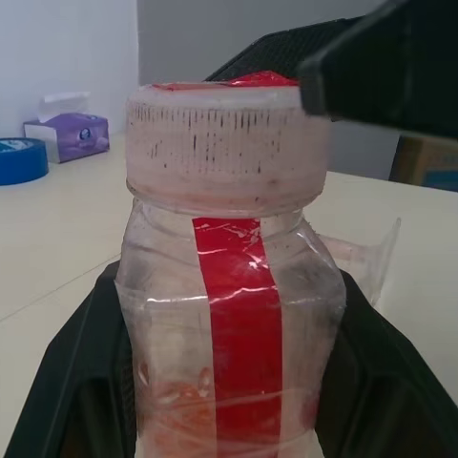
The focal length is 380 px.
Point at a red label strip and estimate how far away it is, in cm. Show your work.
Pixel: (240, 285)
Opposite edges: (212, 337), (281, 329)
Size in pixels = √((281 − 212)² + (337 − 329)²) = 69 px
Real size ≈ 1.1 cm
Depth = focal length × real size ÷ size in pixels = 380 × 1.1 ÷ 69 = 6.1 cm
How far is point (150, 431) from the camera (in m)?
0.067
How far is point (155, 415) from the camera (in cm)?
6.5
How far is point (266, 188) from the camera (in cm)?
5.8
